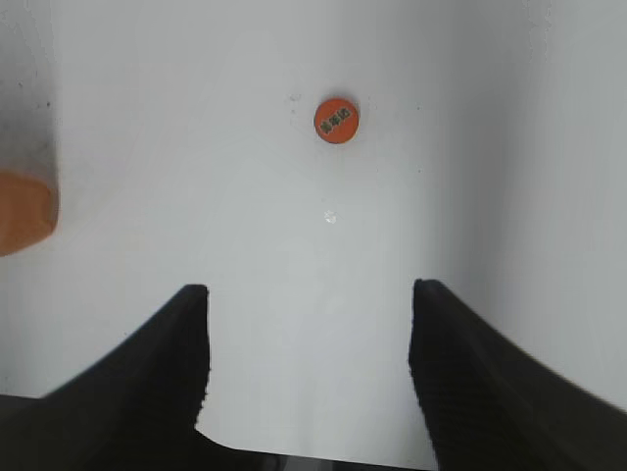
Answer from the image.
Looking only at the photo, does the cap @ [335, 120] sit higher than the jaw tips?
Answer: Yes.
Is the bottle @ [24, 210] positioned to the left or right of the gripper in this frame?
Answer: The answer is left.
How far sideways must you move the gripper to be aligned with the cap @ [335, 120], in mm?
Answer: Maybe 19mm right.
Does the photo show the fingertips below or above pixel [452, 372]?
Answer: The fingertips appear above pixel [452, 372] in the photo.
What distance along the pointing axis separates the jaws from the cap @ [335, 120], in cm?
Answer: Around 19.7cm to go.
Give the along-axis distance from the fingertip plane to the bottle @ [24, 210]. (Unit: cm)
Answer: 20.9cm from the fingertips.
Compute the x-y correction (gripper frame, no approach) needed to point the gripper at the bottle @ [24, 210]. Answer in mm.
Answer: It's 191mm left and 59mm down in the gripper's frame.
